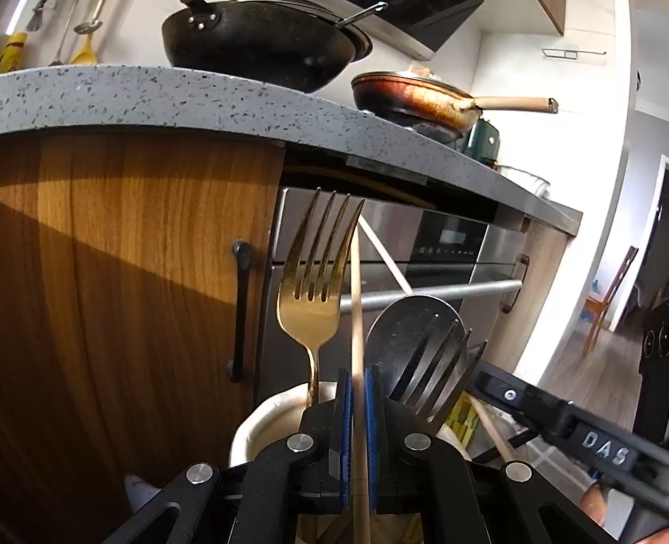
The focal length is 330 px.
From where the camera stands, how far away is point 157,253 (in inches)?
9.57

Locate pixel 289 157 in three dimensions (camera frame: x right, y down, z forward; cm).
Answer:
(-4.8, -11.9, 32.2)

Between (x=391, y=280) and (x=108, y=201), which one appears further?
(x=391, y=280)

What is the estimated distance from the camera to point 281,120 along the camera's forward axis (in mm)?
234

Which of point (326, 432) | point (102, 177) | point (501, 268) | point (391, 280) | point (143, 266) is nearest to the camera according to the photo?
point (326, 432)

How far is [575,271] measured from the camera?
872mm

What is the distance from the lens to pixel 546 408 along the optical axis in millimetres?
105

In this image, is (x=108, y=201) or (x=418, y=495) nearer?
(x=418, y=495)

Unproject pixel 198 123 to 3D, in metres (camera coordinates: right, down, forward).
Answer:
(-0.097, -0.106, 0.199)

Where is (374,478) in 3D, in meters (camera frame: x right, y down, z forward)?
(0.009, 0.048, 0.065)

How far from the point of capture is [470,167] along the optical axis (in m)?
0.387

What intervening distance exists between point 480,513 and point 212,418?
1.171ft

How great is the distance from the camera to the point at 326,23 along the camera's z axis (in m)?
0.371

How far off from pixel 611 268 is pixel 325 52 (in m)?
3.510

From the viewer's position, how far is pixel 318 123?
0.252 metres

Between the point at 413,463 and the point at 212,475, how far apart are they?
0.050 meters

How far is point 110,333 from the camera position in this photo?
0.235m

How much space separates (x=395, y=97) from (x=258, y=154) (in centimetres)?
47.0

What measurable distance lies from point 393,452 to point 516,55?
1.468 m

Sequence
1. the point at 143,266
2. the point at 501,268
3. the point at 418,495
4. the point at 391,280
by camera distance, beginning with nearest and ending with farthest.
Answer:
the point at 418,495
the point at 143,266
the point at 391,280
the point at 501,268

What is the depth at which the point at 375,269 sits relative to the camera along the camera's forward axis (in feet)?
1.317

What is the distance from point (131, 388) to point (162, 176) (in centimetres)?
20.2
